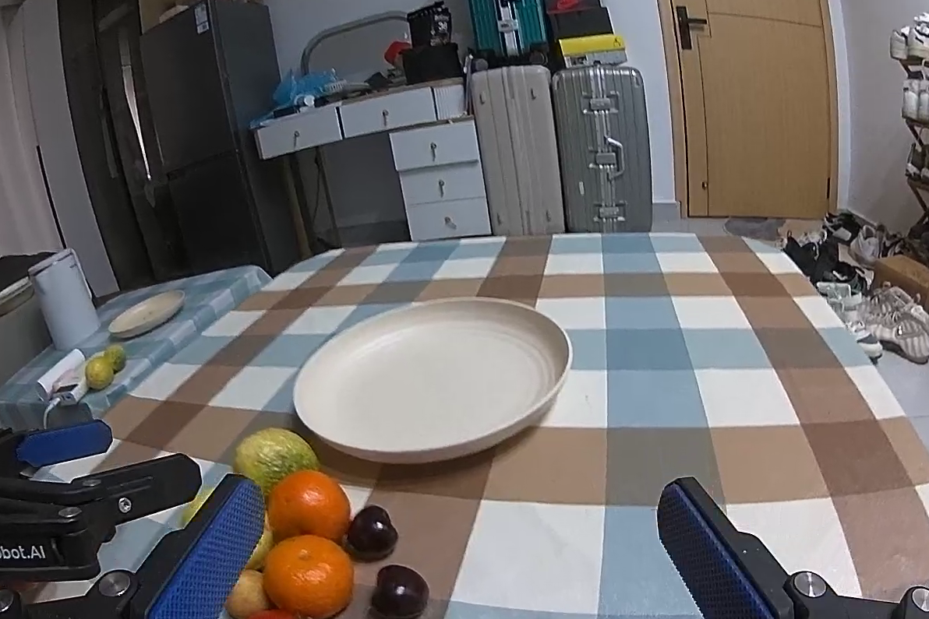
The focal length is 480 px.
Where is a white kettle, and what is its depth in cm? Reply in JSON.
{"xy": [59, 280], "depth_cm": 88.8}
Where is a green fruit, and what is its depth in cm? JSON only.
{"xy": [272, 452], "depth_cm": 25.5}
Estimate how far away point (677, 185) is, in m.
2.285
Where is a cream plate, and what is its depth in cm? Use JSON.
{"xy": [436, 378], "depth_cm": 38.3}
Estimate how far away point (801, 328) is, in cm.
36.4
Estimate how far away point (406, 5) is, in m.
1.984
